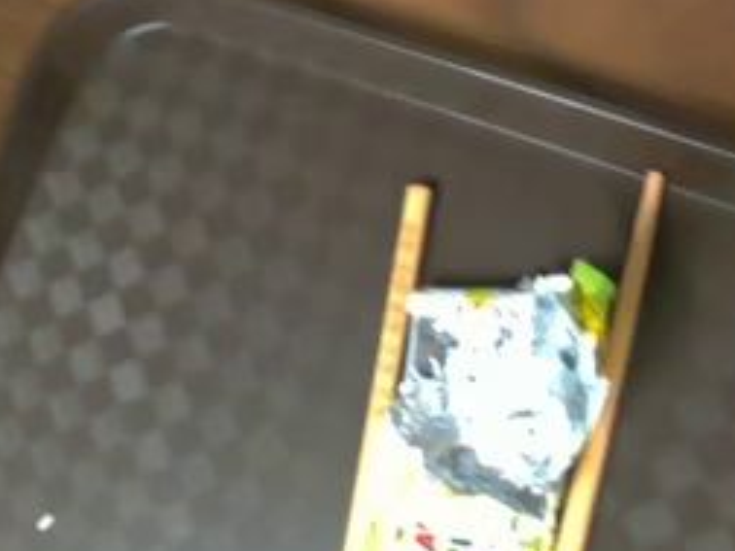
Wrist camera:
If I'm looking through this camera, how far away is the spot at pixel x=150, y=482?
30.9 centimeters, roughly.
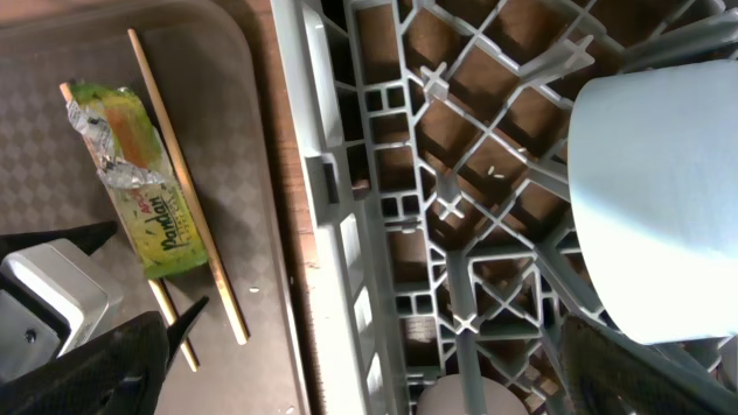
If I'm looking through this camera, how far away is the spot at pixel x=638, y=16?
20.4 centimeters, roughly.
